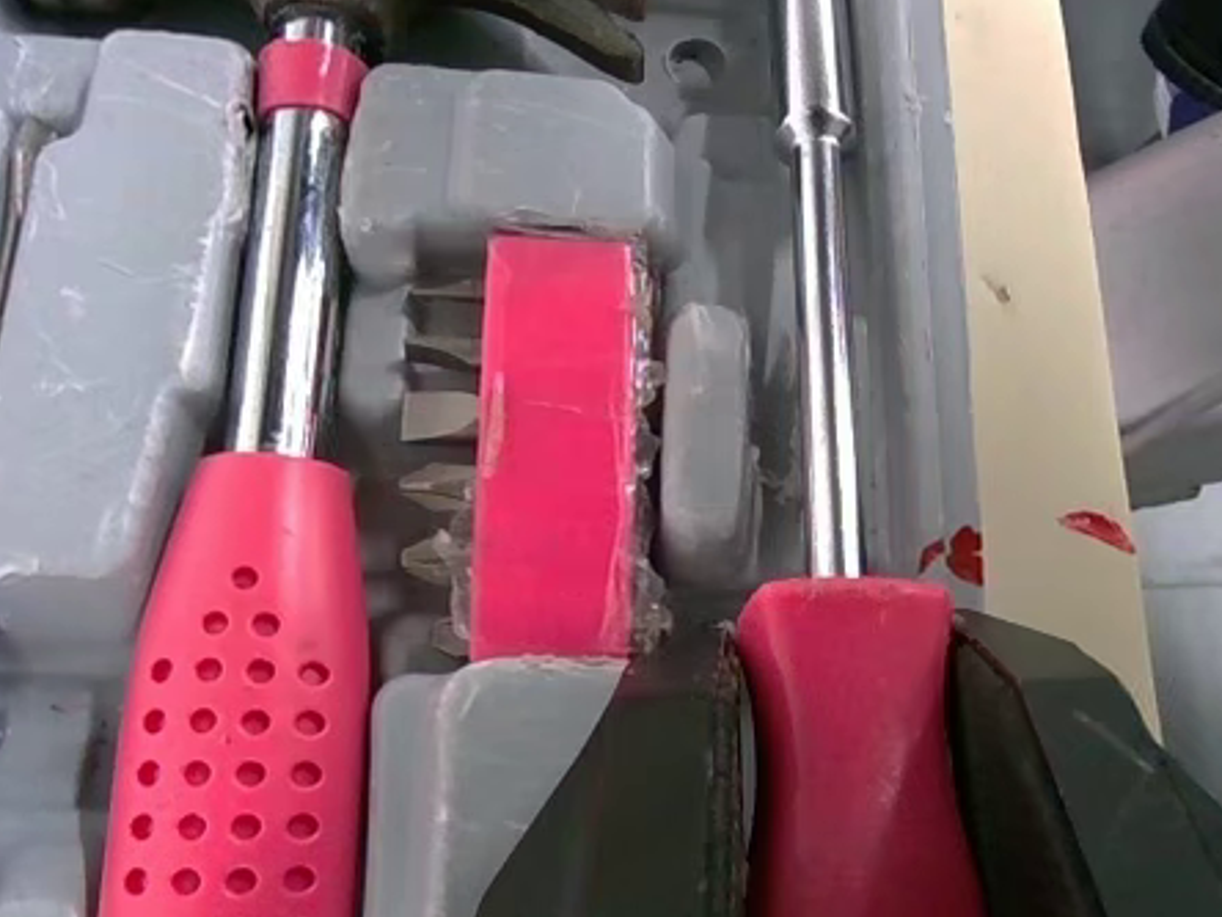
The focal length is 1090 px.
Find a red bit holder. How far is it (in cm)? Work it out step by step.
Position in the image: (557, 436)
Endpoints: (477, 443), (639, 453)
Size in pixels = sqrt((639 - 477)**2 + (453 - 443)**2) = 162 px
True size ~ 1.6 cm
Distance from the camera = focal length * true size / size in pixels = 1090 * 1.6 / 162 = 10.8 cm
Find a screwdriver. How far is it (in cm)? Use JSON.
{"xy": [818, 381], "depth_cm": 11.7}
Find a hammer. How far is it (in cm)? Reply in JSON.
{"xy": [282, 436], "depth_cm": 10.9}
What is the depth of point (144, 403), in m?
0.107
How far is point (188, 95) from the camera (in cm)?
11.8
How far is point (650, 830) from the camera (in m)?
0.068
